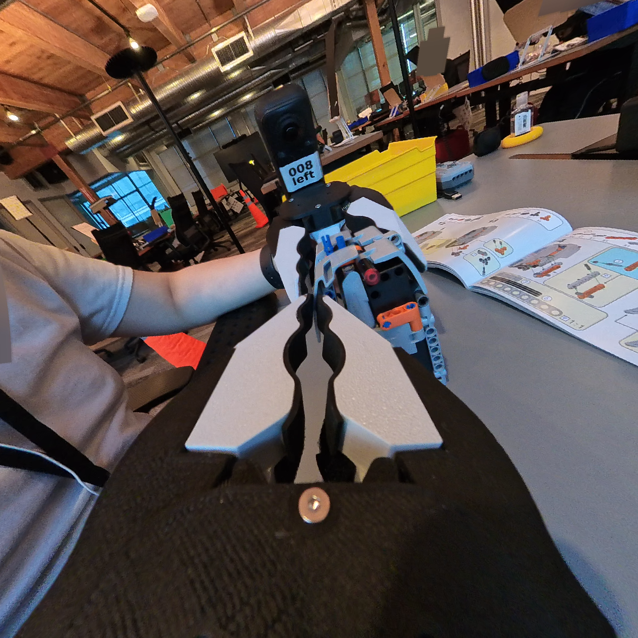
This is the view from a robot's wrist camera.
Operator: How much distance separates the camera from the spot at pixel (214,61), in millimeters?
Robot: Roughly 4739 millimeters.
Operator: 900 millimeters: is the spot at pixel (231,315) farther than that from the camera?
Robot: no
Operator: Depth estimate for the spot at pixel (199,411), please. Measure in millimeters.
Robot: About 73 millimeters from the camera.
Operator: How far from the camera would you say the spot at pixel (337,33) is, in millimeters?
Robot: Around 1629 millimeters.
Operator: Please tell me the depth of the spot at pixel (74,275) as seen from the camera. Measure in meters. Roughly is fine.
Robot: Looks like 0.33 meters.
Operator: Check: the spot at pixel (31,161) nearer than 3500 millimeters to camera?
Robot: no
